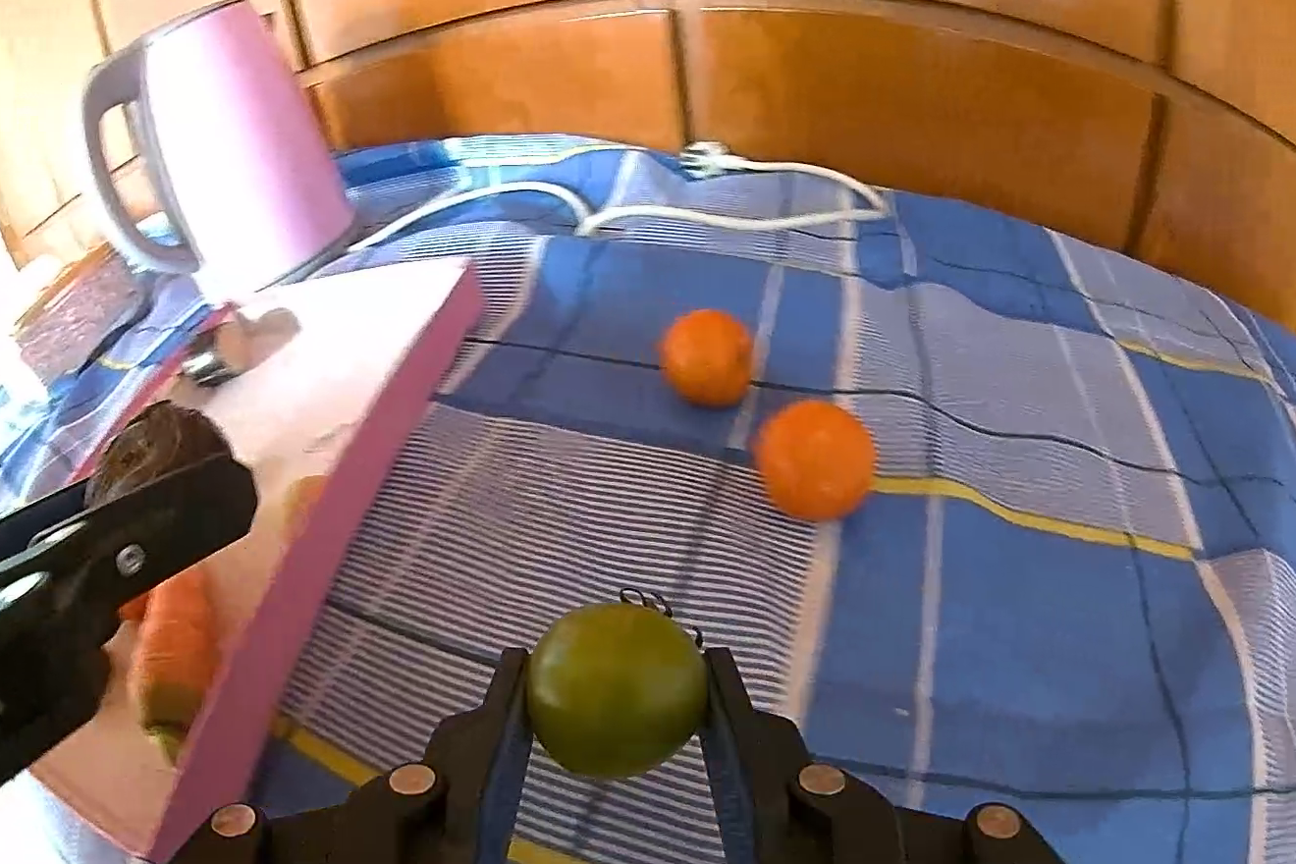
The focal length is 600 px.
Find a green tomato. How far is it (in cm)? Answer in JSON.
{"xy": [619, 687], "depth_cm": 9.8}
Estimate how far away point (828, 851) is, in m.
0.064
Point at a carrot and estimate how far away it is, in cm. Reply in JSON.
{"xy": [172, 670], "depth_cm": 14.2}
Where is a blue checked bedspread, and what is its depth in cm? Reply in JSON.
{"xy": [1115, 595], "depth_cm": 15.7}
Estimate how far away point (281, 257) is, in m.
0.368
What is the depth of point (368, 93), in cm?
45.7
